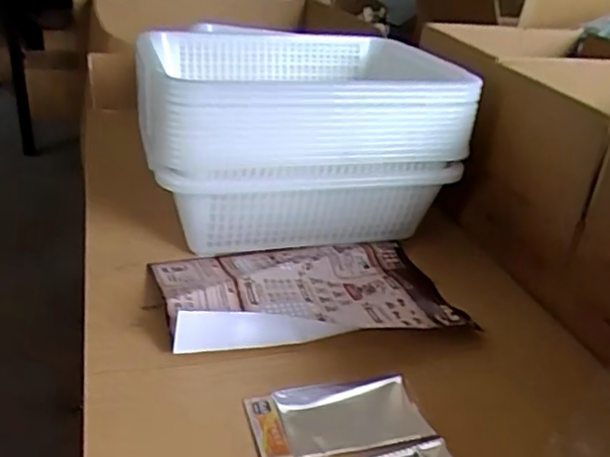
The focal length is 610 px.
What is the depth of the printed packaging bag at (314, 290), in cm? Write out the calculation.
Edge pixels: (172, 350), (479, 325)
True size: about 31.6 cm
Apparent size = sqrt((479 - 172)^2 + (350 - 325)^2) = 308 px
Distance from the camera = focal length * true size / apparent size = 610 * 31.6 / 308 = 62.6 cm
